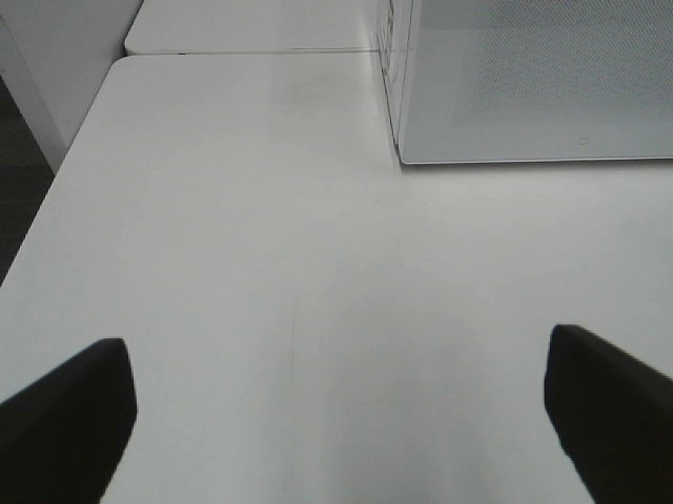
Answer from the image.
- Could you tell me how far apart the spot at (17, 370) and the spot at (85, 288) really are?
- approx. 8.0 cm
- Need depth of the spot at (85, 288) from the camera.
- approx. 44.3 cm
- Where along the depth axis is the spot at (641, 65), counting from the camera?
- approx. 44.8 cm
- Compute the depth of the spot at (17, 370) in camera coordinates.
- approx. 39.2 cm
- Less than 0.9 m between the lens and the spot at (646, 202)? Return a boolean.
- true
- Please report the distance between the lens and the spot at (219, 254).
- approx. 46.7 cm
